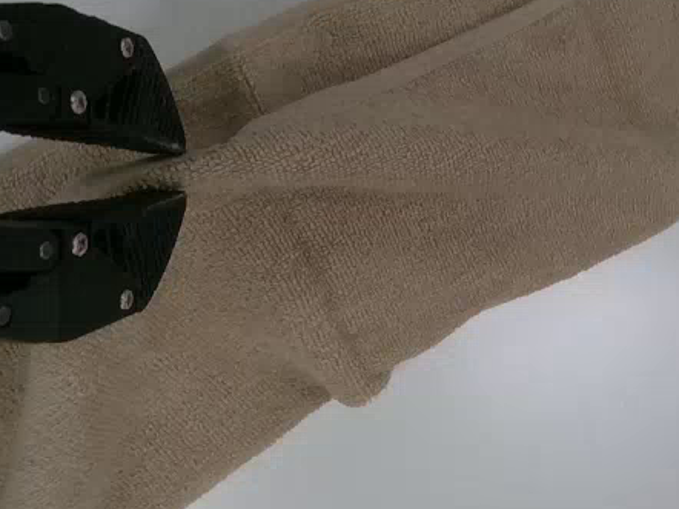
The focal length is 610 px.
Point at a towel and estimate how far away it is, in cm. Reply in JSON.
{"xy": [478, 120], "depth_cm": 27.2}
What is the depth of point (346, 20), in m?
0.25
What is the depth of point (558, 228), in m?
0.30
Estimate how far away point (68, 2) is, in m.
0.22
